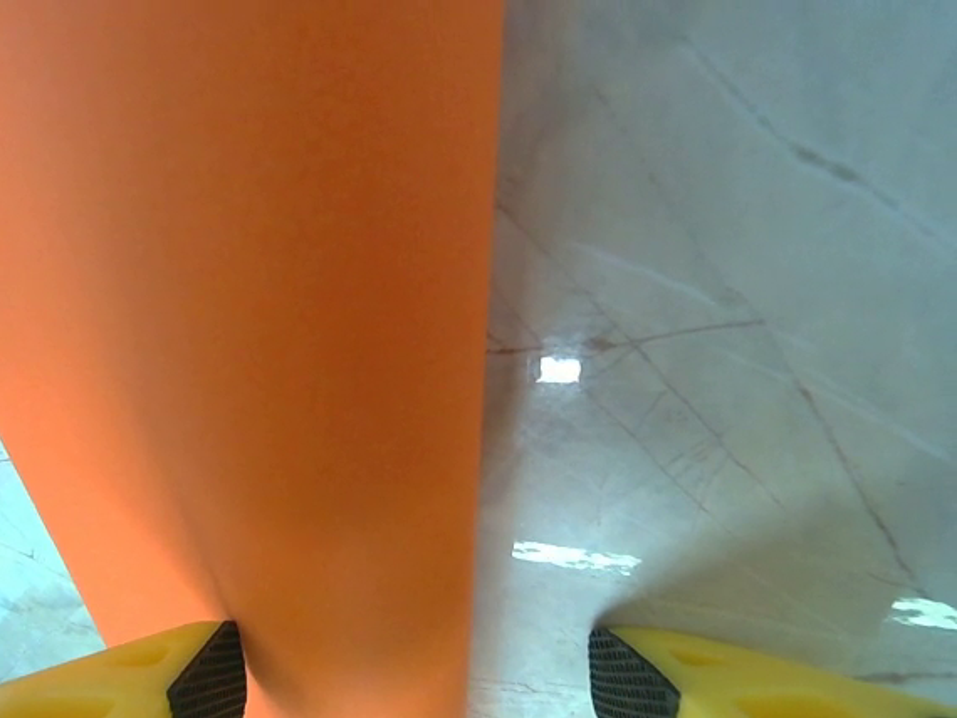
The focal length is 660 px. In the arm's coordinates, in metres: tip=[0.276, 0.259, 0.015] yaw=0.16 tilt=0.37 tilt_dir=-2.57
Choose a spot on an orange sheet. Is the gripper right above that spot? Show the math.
Orange sheet: pixel (193, 227)
Spot straight below the gripper: (430, 632)
Offset right in the picture ≈ -0.026 m
Offset up in the picture ≈ 0.058 m
Picture right, in the arm's axes = (cos(yaw), sin(yaw)) = (cos(0.16), sin(0.16)) = (0.987, 0.159)
Picture up, in the arm's axes = (-sin(yaw), cos(yaw)) = (-0.159, 0.987)
Move = offset right * picture right + offset up * picture up = -0.026 * (0.987, 0.159) + 0.058 * (-0.159, 0.987) = (-0.035, 0.053) m
New position = tip + move = (0.276, 0.259) + (-0.035, 0.053) = (0.241, 0.312) m
Distance to move = sqrt((-0.035)^2 + 0.053^2) = 0.064 m
Lined up (within 0.02 m)? 0.064 >= 0.02, so no
